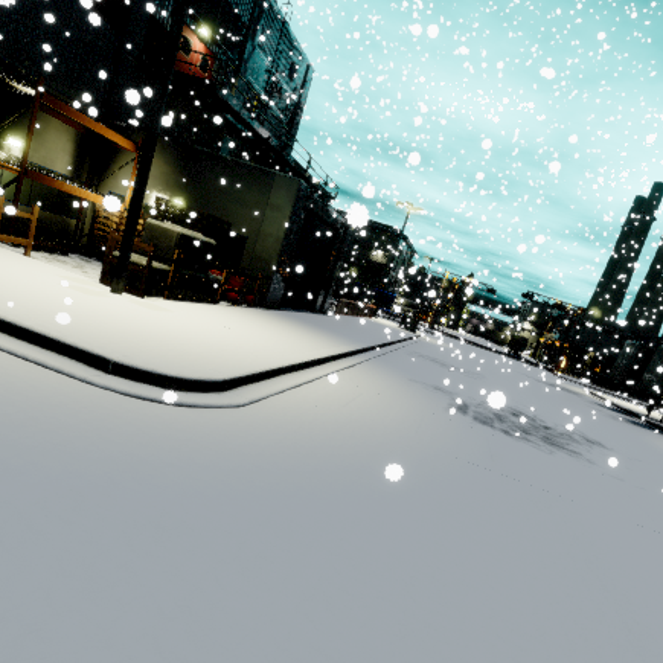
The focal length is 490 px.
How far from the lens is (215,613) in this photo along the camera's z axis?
9.01 ft

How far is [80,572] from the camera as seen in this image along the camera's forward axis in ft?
9.28

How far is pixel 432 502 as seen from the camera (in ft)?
17.6

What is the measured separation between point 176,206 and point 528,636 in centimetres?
1856

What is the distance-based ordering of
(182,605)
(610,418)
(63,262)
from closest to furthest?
1. (182,605)
2. (63,262)
3. (610,418)

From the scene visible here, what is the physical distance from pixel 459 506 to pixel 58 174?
19.8 meters

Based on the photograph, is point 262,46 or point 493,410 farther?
point 262,46

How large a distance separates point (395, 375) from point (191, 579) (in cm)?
1193

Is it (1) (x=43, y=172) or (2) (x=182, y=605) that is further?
(1) (x=43, y=172)

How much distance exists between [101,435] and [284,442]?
2.02 metres

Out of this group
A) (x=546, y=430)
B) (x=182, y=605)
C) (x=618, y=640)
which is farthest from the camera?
(x=546, y=430)

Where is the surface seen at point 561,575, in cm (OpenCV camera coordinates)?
(230, 244, 440)

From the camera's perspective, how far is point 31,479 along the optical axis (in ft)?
12.1

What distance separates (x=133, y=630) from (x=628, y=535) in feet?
21.5

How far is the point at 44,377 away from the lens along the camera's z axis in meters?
5.86

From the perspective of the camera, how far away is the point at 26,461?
154 inches

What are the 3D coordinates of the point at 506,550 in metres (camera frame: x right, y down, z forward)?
(1.80, 2.26, 4.61)

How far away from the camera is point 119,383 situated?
6.17 metres

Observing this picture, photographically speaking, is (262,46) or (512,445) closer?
(512,445)

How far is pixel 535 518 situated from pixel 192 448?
4272mm

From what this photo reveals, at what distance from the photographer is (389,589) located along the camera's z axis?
11.2 feet

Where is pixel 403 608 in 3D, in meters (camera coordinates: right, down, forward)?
(0.51, 1.98, 3.22)

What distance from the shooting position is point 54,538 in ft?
10.1
